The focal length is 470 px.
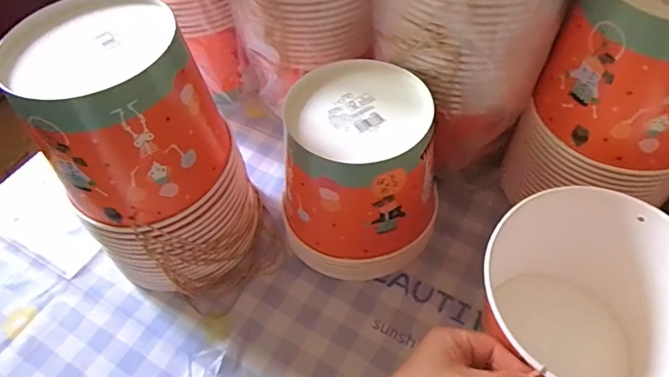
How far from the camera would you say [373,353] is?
1.500 ft

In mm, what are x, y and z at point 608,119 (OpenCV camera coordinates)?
(228, -58, 391)

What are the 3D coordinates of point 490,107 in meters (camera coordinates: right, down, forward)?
(0.147, -0.077, 0.443)

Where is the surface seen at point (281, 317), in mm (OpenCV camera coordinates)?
(-54, 130, 483)

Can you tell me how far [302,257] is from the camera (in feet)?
1.62

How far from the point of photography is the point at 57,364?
18.41 inches

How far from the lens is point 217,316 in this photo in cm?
48.9

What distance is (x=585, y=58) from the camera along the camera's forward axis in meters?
0.39

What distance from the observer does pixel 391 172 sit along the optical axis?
1.287 ft

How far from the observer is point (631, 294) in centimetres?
43.8

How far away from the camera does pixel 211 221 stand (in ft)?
1.47

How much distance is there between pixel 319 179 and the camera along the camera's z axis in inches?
15.86

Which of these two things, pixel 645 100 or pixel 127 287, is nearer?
pixel 645 100

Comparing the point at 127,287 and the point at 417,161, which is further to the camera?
the point at 127,287

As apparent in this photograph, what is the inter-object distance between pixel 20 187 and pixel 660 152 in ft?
2.29

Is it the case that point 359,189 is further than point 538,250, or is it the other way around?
point 538,250

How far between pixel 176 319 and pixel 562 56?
0.45m

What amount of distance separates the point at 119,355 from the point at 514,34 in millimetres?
469

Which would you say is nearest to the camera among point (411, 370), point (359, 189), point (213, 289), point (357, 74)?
point (411, 370)

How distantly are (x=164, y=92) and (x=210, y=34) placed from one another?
0.25 meters

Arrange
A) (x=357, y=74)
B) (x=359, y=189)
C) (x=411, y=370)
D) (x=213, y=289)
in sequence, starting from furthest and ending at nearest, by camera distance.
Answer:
(x=213, y=289) → (x=357, y=74) → (x=359, y=189) → (x=411, y=370)

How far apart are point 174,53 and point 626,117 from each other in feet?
1.18

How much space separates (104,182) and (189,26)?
0.824 feet
